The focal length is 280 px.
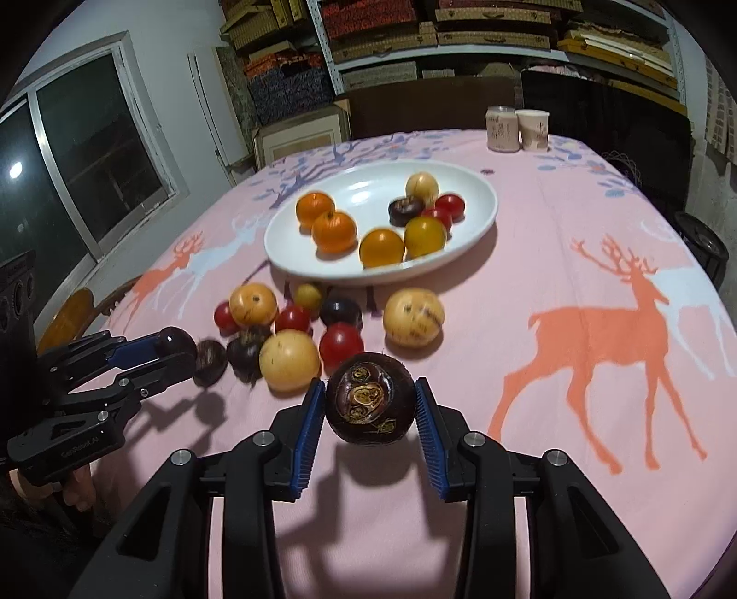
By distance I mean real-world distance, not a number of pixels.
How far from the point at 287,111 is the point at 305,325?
5.750 feet

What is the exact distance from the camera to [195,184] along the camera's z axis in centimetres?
121.8

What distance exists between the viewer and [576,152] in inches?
15.55

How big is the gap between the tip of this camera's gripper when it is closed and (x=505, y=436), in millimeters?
81

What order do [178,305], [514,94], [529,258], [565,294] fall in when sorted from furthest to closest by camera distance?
[514,94] → [178,305] → [529,258] → [565,294]

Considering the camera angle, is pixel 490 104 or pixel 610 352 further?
pixel 490 104

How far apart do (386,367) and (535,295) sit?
6.11 inches

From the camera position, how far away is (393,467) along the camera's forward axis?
141 mm

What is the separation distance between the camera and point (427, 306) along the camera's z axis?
17.7 centimetres

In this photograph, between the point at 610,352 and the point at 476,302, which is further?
the point at 476,302

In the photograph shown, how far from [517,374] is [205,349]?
23.8cm

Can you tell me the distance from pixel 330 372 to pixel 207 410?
109 millimetres

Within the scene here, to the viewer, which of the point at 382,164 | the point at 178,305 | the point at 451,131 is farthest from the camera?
the point at 451,131

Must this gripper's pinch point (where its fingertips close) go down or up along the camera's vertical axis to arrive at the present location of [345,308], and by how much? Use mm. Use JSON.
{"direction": "up", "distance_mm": 40}

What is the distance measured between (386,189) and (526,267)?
0.23 metres

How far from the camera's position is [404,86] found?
104.3cm

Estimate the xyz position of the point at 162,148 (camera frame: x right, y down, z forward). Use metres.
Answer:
(-1.087, -0.864, 0.989)

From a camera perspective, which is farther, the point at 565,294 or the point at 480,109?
the point at 480,109

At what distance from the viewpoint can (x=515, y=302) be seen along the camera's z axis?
20.0cm

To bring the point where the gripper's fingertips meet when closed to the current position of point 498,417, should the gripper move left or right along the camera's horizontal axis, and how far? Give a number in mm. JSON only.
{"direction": "right", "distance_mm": 73}

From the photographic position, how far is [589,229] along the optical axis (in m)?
0.24

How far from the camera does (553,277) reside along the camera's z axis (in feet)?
0.68

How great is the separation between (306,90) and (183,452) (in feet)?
5.89

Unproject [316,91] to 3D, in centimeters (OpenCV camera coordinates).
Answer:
(-30.5, -126.0, 122.5)

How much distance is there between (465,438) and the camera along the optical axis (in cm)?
7.6

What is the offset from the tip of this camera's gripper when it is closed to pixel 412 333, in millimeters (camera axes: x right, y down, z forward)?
(25, -24, 47)

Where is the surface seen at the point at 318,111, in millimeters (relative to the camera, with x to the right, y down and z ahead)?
(-279, -1086, 1223)
